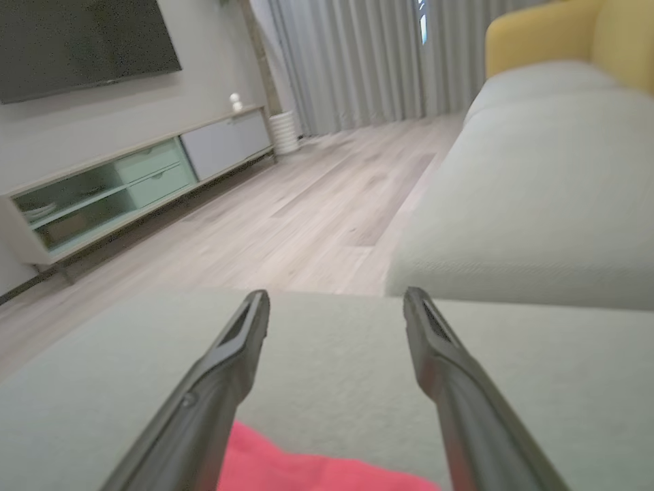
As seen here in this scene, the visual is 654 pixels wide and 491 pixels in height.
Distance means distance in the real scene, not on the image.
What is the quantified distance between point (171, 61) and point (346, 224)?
1.954 meters

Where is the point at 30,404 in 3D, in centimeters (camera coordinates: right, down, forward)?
(-32.9, 17.5, 35.1)

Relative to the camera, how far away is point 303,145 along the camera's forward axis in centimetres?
356.8

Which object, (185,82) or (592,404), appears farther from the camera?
(185,82)

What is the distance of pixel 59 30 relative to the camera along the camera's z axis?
6.230ft

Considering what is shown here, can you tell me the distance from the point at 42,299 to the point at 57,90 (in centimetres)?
115.5

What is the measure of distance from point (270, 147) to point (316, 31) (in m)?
1.398

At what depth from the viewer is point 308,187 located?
2.197 meters

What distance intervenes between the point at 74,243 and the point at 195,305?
5.522 ft

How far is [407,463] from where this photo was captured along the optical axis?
196 mm

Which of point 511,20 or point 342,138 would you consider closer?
point 511,20

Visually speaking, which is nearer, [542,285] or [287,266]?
[542,285]

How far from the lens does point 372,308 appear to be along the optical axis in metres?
0.364

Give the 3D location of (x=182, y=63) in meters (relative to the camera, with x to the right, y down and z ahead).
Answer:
(-1.088, -1.370, 2.638)

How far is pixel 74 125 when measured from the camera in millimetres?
2010

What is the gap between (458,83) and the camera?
3.137 metres

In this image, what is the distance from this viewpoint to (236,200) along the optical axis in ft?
7.679

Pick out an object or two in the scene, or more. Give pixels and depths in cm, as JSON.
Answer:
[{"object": "garment", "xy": [304, 467], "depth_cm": 19.6}]
